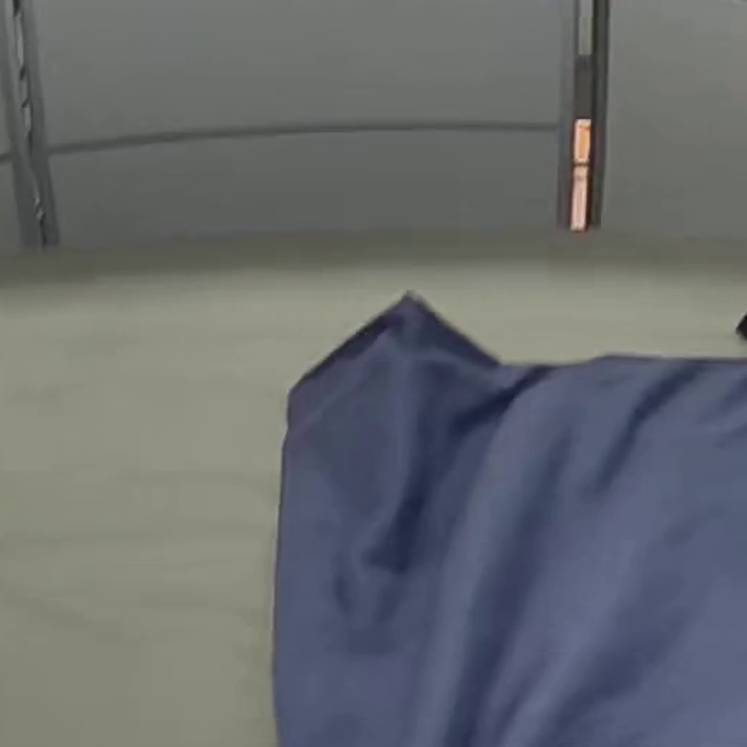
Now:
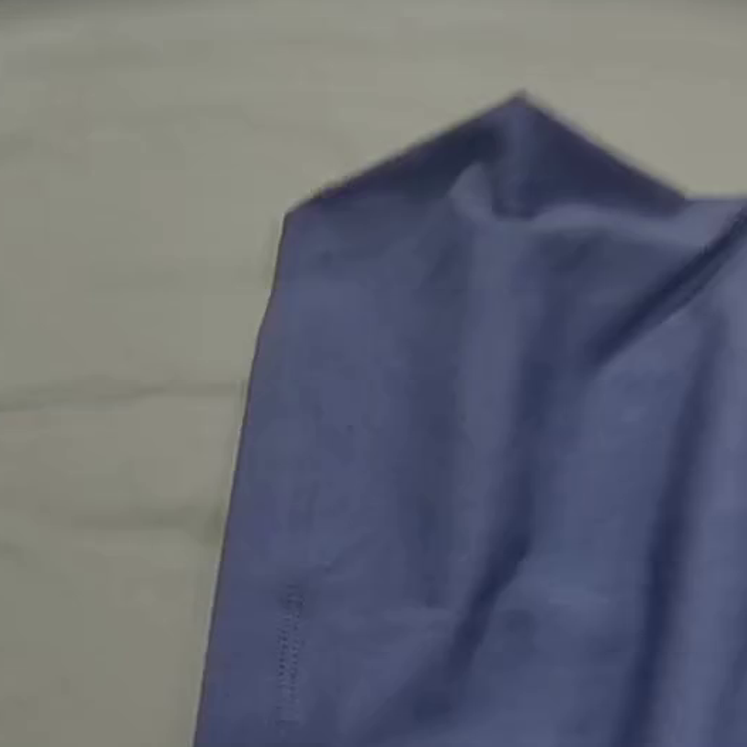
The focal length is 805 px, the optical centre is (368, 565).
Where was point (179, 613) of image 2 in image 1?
[207, 637]
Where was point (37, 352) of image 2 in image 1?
[98, 513]
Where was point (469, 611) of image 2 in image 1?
[386, 619]
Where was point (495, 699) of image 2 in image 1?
[403, 657]
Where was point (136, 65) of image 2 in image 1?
[143, 347]
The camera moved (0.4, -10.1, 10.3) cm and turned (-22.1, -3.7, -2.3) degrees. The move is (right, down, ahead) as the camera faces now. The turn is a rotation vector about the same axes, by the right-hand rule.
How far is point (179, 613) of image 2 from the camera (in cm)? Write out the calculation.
In image 1: (207, 637)
Lens distortion: small
With the camera's turn undone = (207, 637) rotated by (22.1, 3.7, 2.3) degrees = (259, 314)
Shift in y = 314 - 613 = -299 px
Pixels from centre = 314 - 565 = -251 px
Depth = (focal length * move down - pixels from centre * move ahead) / shift = (805 * (-10.1) - (-251) * 10.3) / (-299) = (-8130.5 - (-2585.3)) / (-299) = -5545.2 / (-299) = 18.5 cm
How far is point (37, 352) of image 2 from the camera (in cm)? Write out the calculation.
In image 1: (98, 513)
Lens distortion: too large to triangulate
Depth ~ 24.0 cm
